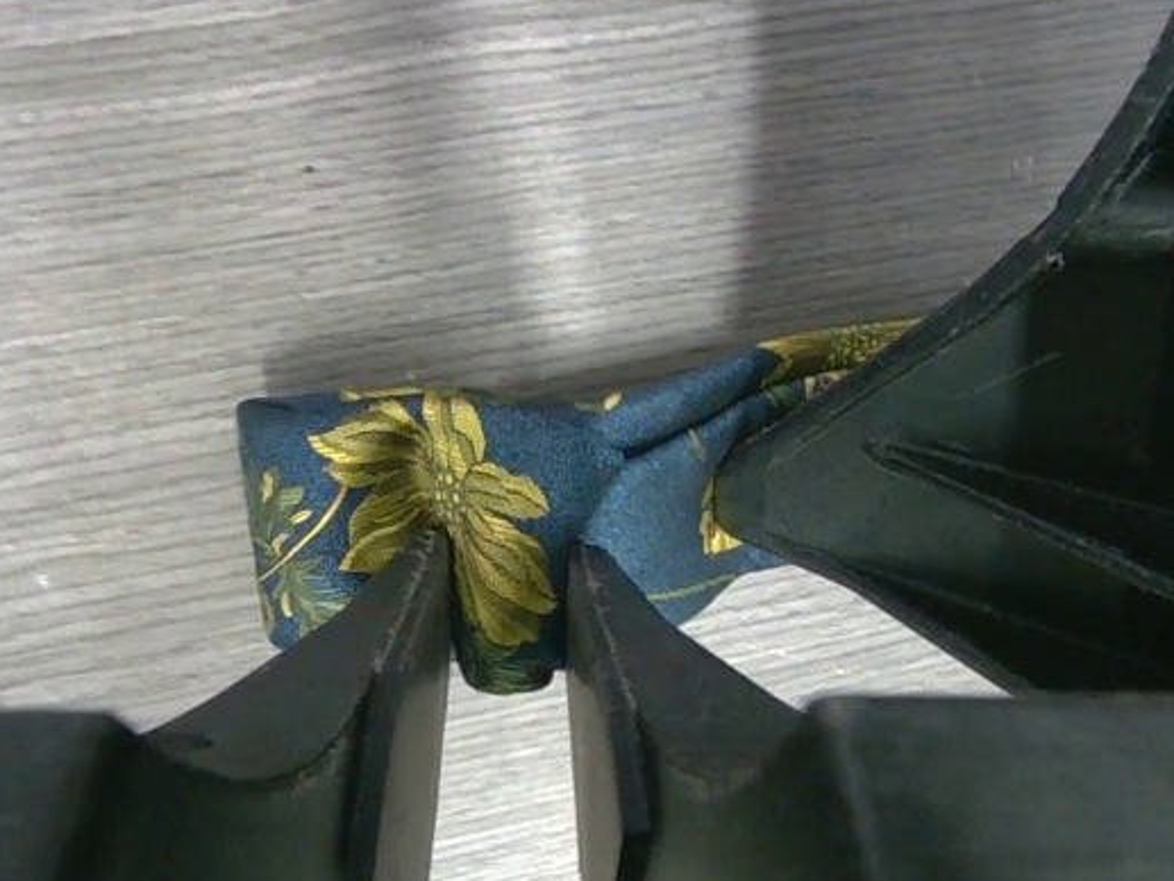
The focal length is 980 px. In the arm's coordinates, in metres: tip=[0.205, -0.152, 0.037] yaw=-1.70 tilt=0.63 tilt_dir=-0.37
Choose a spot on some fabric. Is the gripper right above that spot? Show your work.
Fabric: pixel (537, 475)
Spot straight below the gripper: (503, 564)
Offset right in the picture ≈ 0.004 m
Offset up in the picture ≈ 0.015 m
Picture right, in the arm's axes = (cos(yaw), sin(yaw)) = (cos(-1.70), sin(-1.70)) = (-0.129, -0.992)
Picture up, in the arm's axes = (-sin(yaw), cos(yaw)) = (0.992, -0.129)
Move = offset right × picture right + offset up × picture up = 0.004 × (-0.129, -0.992) + 0.015 × (0.992, -0.129) = (0.014, -0.006) m
New position = tip + move = (0.205, -0.152) + (0.014, -0.006) = (0.219, -0.158) m
Distance to move = √(0.014² + (-0.006)²) = 0.015 m
Lined up (within 0.02 m)? 0.015 < 0.02, so yes
